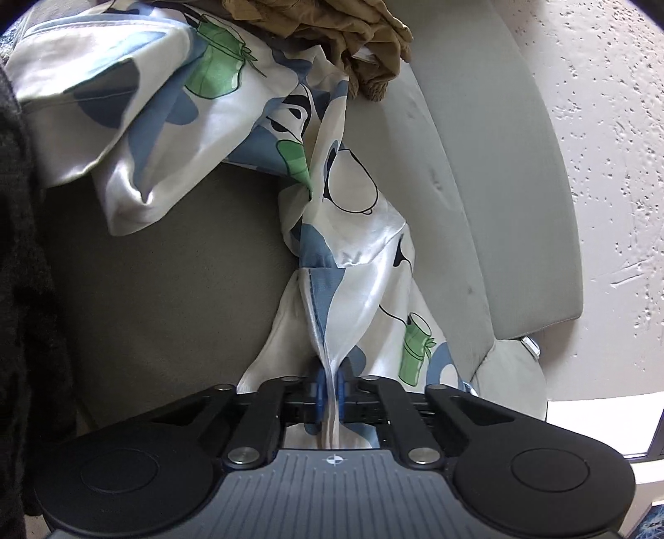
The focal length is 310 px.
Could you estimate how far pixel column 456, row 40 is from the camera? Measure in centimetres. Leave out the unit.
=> 44.0
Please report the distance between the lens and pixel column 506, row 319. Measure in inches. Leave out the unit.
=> 23.7
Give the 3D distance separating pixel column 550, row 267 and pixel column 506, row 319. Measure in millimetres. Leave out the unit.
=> 153
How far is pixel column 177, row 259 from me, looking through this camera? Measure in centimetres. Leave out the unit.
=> 12.9
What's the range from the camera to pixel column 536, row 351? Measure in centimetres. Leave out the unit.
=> 60.9
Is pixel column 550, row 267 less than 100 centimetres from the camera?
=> Yes.
